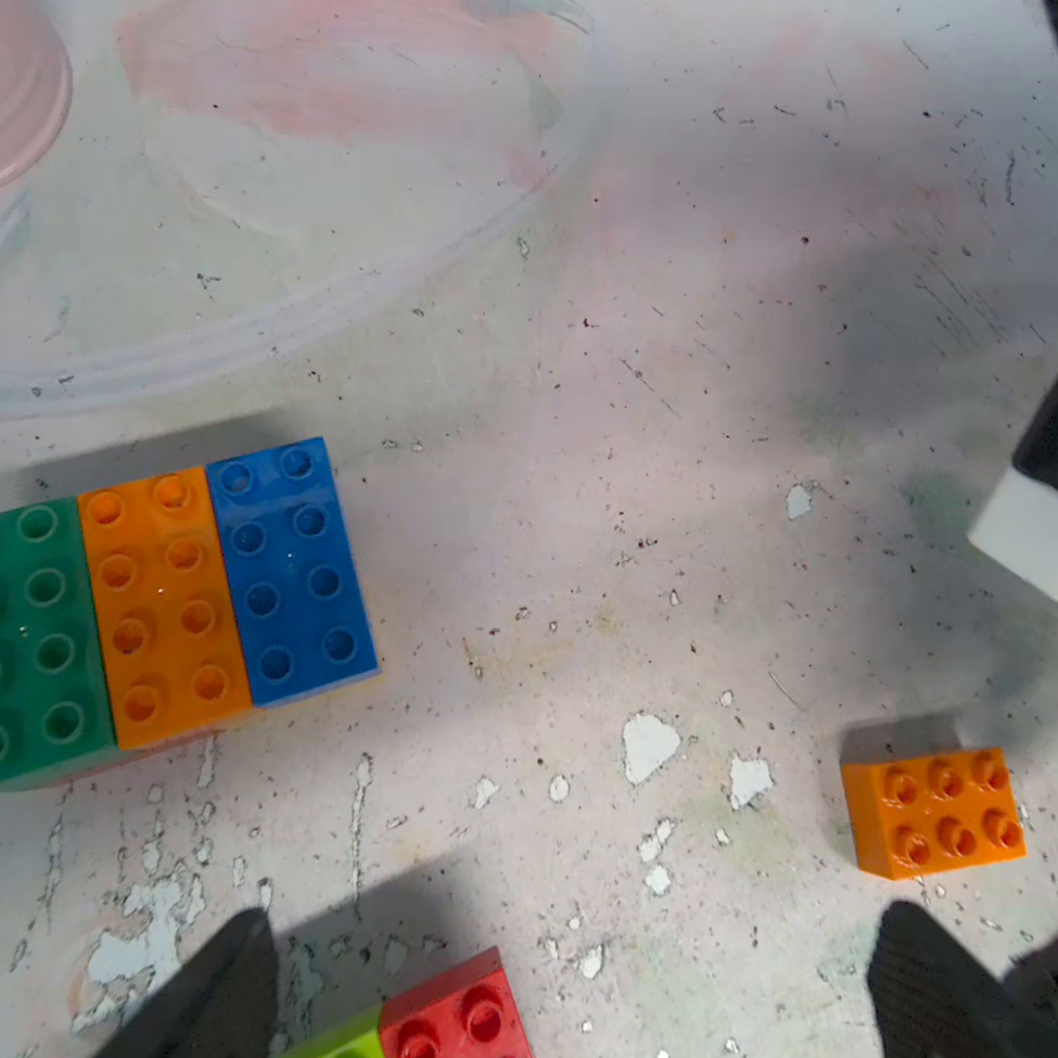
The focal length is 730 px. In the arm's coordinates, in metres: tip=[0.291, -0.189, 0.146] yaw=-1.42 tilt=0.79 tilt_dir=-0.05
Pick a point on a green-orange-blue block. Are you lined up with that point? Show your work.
Green-orange-blue block: pixel (155, 604)
Spot straight below the gripper: (488, 815)
Error right in the picture ≈ -0.090 m
Error up in the picture ≈ 0.053 m
Picture right, in the arm's axes = (cos(yaw), sin(yaw)) = (cos(-1.42), sin(-1.42)) = (0.150, -0.989)
Picture up, in the arm's axes = (-sin(yaw), cos(yaw)) = (0.989, 0.150)
Move = error right × picture right + error up × picture up = -0.090 × (0.150, -0.989) + 0.053 × (0.989, 0.150) = (0.039, 0.097) m
Target = tip + move = (0.291, -0.189) + (0.039, 0.097) = (0.330, -0.092) m
Distance to move = √(0.039² + 0.097²) = 0.105 m
Lined up (within 0.02 m)? 0.105 ≥ 0.02, so no
